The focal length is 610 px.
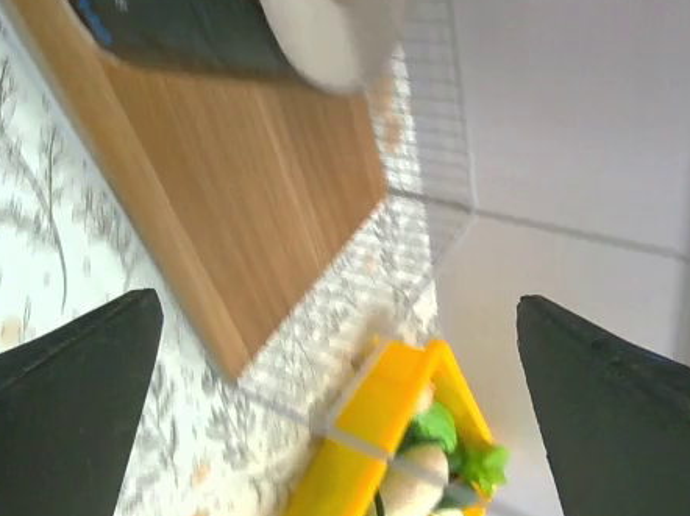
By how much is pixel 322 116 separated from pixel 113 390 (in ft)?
0.925

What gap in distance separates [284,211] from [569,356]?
0.890ft

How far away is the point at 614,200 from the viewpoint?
462mm

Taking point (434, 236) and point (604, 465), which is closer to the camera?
point (604, 465)

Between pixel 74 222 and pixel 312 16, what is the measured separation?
14.8 centimetres

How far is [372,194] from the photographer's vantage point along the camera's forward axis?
1.489 ft

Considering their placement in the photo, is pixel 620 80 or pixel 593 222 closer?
pixel 620 80

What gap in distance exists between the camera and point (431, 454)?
557 mm

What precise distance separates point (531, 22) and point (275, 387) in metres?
0.305

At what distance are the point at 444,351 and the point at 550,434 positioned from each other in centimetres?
39.2

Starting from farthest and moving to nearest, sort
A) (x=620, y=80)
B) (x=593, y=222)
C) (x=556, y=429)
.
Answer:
(x=593, y=222) > (x=620, y=80) > (x=556, y=429)

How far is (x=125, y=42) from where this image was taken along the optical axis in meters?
0.228

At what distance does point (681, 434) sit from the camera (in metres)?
0.078

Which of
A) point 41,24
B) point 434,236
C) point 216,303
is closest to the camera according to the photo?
point 41,24

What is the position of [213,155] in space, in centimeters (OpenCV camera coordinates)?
(-6.7, -5.3, 31.0)

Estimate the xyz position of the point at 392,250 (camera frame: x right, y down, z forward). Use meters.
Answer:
(0.041, -0.007, 0.527)

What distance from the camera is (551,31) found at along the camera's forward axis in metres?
0.403

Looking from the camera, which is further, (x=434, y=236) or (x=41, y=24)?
(x=434, y=236)

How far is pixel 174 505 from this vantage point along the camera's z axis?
1.227ft

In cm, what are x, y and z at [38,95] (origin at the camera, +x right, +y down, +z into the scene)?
(-12.4, -6.6, 24.3)

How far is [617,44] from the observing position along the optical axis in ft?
1.268

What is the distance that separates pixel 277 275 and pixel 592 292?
0.981 feet

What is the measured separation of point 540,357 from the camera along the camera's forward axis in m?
0.133
